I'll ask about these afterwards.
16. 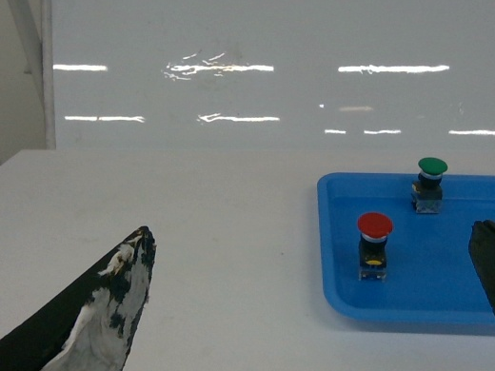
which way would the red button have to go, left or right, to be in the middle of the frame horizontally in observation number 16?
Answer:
left
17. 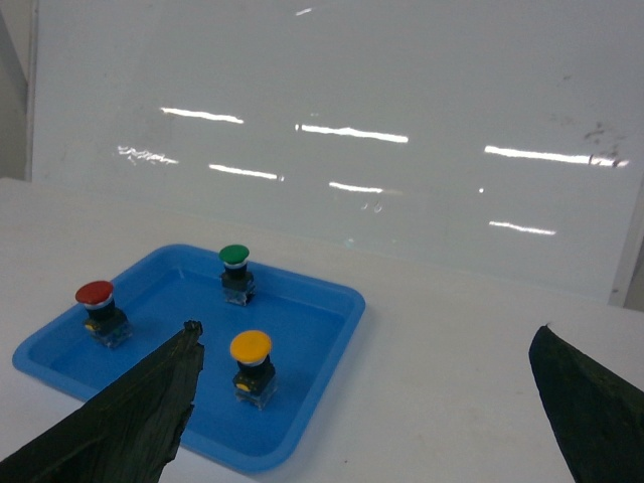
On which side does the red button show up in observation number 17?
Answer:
left
